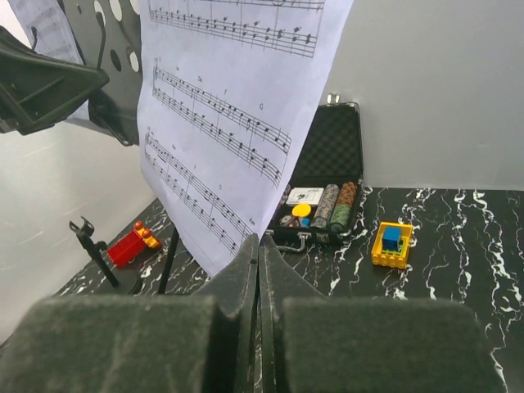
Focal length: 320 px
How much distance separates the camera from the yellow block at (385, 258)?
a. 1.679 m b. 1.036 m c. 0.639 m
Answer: c.
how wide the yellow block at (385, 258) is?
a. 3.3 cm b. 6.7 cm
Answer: b.
